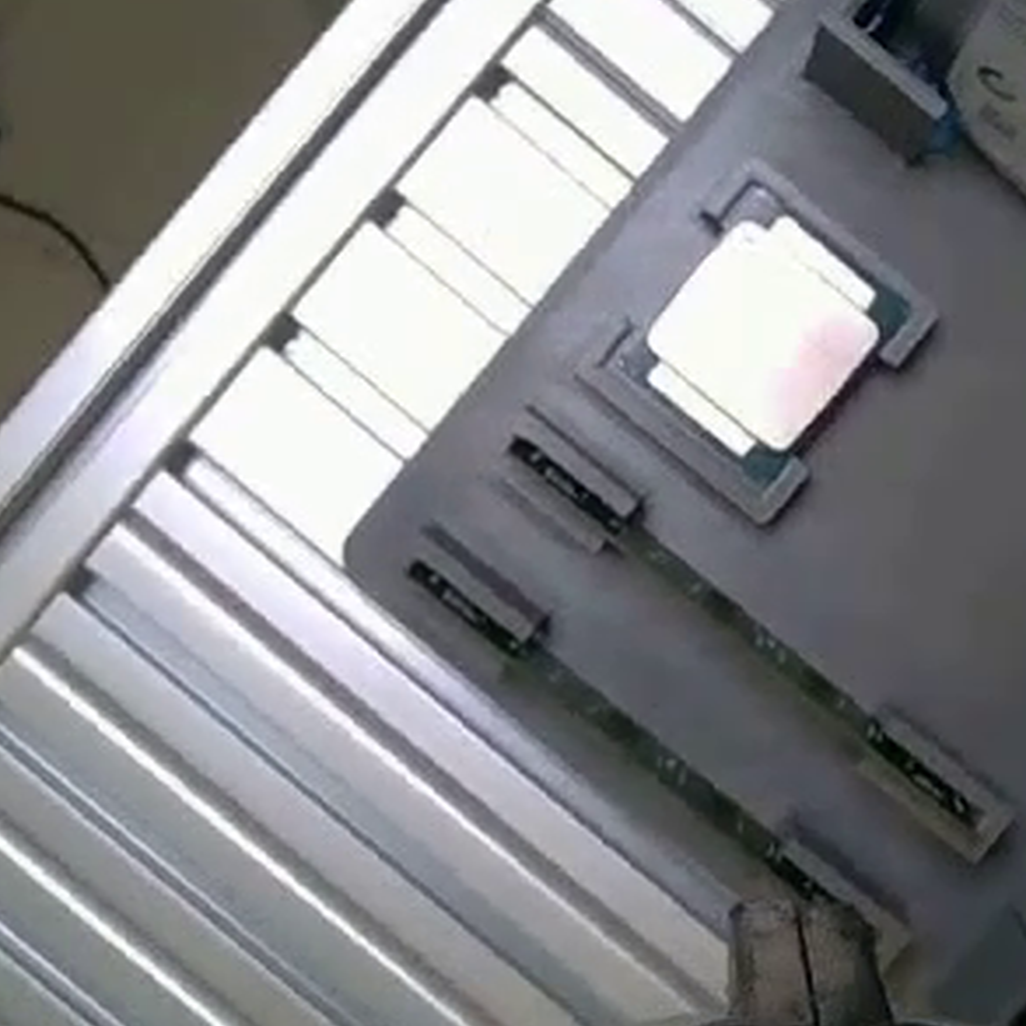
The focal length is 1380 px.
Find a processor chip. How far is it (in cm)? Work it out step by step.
Pixel: (768, 327)
Edge pixels: (688, 277), (836, 395)
Size in the image = sqrt((836 - 688)**2 + (395 - 277)**2) = 189 px
Physical size ~ 4.3 cm
Distance = focal length * physical size / size in the image = 1380 * 4.3 / 189 = 31.4 cm
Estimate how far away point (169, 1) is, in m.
1.154
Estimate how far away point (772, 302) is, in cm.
31.2
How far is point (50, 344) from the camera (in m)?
1.171
